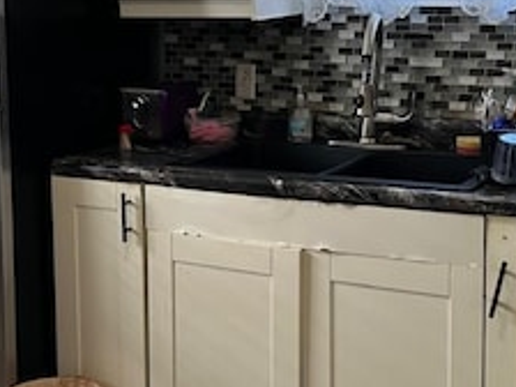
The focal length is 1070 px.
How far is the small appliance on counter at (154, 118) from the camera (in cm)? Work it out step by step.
Opposite edges: (120, 103), (196, 103)
Actual span ≈ 22.2 cm
Span in pixels = 196 - 120 = 76 px
Distance from the camera = focal length × actual span / span in pixels = 1070 × 22.2 / 76 = 312.6 cm
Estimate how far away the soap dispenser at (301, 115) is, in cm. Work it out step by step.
Opposite edges: (300, 86), (300, 143)
Actual span ≈ 16.7 cm
Span in pixels = 143 - 86 = 57 px
Distance from the camera = focal length × actual span / span in pixels = 1070 × 16.7 / 57 = 313.5 cm
